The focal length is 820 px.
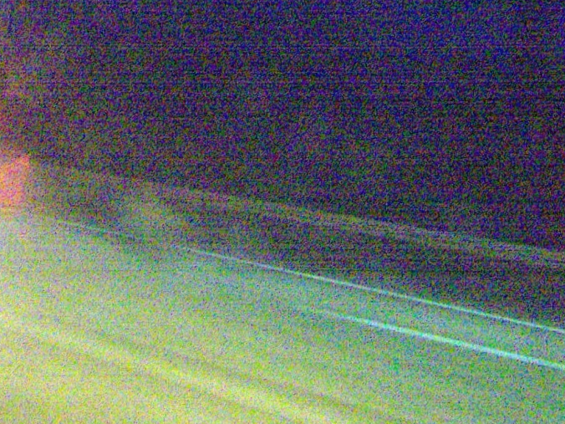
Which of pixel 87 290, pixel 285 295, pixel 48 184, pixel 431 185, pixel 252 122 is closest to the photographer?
pixel 87 290

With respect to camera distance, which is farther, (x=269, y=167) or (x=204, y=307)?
(x=269, y=167)

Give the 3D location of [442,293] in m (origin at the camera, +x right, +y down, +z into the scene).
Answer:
(2.25, 1.09, 11.86)

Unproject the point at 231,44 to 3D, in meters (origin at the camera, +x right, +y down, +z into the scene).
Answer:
(-1.77, -5.59, 28.32)

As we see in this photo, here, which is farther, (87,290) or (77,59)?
(77,59)

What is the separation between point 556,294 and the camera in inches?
569

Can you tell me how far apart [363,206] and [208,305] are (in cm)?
1561

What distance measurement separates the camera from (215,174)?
29400 millimetres

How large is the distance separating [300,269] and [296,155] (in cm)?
1380

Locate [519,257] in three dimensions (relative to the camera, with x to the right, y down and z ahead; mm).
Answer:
(4223, 769, 15023)

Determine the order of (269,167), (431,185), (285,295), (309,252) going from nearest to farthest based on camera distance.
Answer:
1. (285,295)
2. (309,252)
3. (431,185)
4. (269,167)

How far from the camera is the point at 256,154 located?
84.9 feet

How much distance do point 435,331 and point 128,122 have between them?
21.8m

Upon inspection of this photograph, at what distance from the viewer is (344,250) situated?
58.3ft

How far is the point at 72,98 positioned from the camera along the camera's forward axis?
95.2ft

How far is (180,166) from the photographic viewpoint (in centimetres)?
2866

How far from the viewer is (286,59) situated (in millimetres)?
28209

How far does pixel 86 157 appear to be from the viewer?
28.9m

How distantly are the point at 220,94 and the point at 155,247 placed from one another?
1609 cm

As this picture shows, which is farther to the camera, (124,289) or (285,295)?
(285,295)

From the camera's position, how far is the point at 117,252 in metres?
11.9

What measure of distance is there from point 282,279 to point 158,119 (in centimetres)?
2187

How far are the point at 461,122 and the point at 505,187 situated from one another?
356cm
